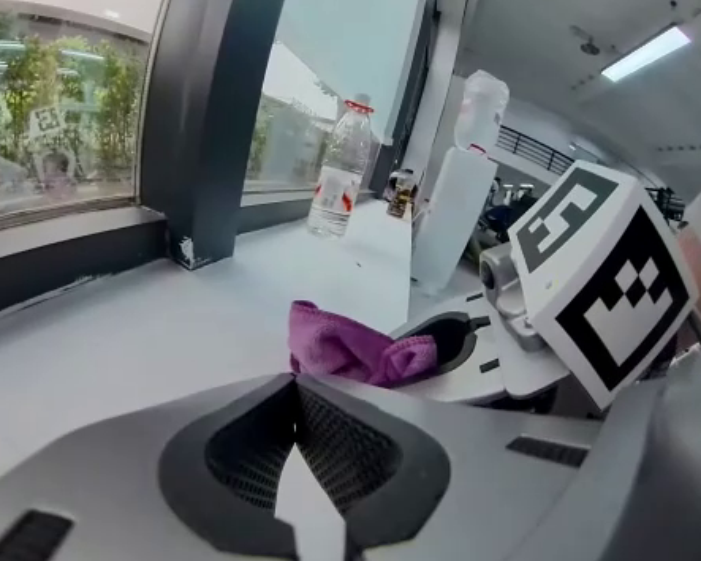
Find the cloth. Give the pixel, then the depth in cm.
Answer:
(348, 342), 14.2 cm

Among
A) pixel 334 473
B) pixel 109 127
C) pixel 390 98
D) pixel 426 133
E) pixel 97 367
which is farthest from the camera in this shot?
pixel 426 133

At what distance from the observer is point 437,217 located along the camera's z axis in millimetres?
1472

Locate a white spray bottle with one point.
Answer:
(462, 180)

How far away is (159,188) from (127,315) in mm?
151

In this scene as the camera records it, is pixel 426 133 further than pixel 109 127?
Yes

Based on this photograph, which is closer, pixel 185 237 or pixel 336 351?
pixel 336 351

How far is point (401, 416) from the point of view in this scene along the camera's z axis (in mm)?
75

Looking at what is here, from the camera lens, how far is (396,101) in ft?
4.699

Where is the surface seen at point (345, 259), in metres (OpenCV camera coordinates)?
(-0.008, -0.037, 0.435)

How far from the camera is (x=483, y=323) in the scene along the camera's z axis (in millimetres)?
149

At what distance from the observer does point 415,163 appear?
2342mm

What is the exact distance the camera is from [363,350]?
14.5cm

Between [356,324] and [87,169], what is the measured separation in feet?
1.074

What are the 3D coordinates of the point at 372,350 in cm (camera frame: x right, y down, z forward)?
(1.4, 4.2, 14.7)

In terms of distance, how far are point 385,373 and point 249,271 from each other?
8.39 inches

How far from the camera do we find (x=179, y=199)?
198mm

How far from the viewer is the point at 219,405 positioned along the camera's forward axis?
6.9cm

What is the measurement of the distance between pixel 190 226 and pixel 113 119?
172mm
